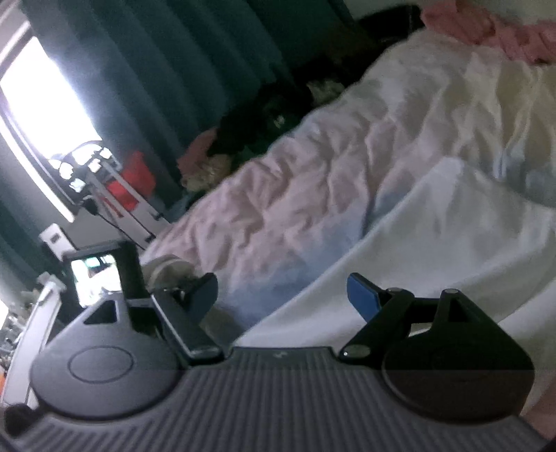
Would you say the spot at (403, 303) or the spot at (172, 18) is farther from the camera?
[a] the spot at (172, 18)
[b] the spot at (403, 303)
[a]
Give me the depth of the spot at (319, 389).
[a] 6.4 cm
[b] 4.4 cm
[b]
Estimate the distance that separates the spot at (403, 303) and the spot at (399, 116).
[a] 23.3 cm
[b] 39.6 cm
[b]
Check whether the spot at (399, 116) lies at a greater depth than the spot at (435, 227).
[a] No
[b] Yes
[b]
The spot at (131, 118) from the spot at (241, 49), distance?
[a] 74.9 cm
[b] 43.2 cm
[a]
